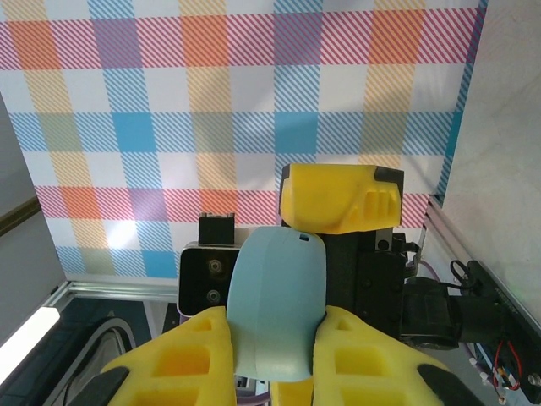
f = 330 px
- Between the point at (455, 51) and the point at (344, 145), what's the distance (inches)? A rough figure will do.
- 10 in
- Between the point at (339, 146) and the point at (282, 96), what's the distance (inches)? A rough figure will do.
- 6 in
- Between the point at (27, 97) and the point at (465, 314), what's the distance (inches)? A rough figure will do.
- 36 in
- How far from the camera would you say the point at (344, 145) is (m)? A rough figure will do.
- 0.68 m
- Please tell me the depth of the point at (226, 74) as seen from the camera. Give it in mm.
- 647 mm
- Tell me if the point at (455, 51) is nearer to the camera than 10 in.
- no
